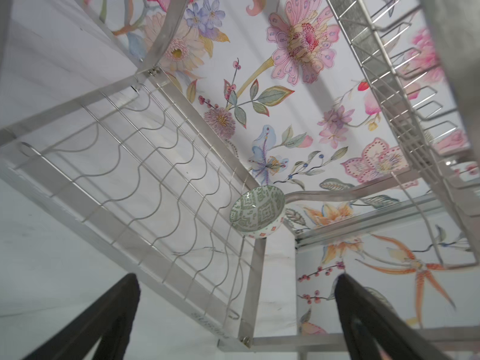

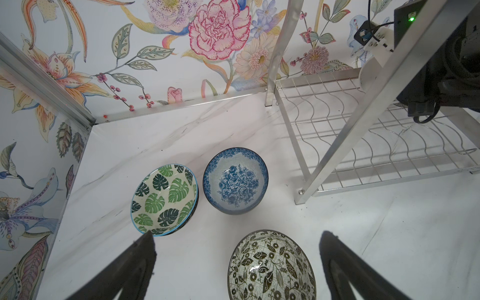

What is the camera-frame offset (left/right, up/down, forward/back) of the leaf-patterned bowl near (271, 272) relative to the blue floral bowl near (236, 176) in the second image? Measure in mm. right by 57 millimeters / down by 129 millimeters / back by 78 millimeters
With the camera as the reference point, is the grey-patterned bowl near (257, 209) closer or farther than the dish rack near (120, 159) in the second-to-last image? farther
